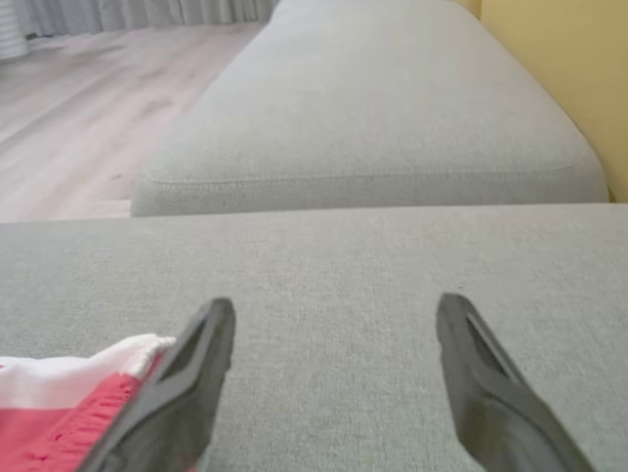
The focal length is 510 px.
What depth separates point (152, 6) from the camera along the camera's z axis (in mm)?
3562

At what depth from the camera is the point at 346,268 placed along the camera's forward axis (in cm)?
32.1

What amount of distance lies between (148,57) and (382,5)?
6.251 ft

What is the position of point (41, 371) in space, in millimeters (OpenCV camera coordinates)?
(-114, 57, 209)

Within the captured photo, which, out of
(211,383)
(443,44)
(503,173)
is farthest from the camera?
(443,44)

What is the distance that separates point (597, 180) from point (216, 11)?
3.44 meters

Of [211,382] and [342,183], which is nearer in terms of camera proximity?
[211,382]

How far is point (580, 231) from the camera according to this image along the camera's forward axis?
35.5cm

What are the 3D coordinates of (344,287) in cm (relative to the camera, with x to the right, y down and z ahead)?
(1.9, 3.1, 30.1)

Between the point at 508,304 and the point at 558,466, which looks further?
the point at 508,304

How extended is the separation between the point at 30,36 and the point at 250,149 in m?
3.92

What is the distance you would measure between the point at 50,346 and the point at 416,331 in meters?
0.20

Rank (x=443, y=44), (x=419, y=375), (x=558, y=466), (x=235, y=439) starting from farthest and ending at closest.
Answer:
1. (x=443, y=44)
2. (x=419, y=375)
3. (x=235, y=439)
4. (x=558, y=466)

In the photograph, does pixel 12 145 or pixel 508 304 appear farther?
pixel 12 145

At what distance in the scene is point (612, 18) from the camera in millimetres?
613

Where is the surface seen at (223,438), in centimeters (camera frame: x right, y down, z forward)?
(-3.9, 8.8, 21.5)

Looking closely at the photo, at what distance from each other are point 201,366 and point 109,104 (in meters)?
2.22

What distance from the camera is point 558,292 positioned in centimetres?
28.7

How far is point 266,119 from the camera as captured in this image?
0.65 metres

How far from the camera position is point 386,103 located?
2.104 ft

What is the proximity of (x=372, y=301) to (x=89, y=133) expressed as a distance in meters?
1.75

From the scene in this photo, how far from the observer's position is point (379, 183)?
550 millimetres

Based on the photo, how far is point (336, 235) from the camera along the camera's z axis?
37.0 cm
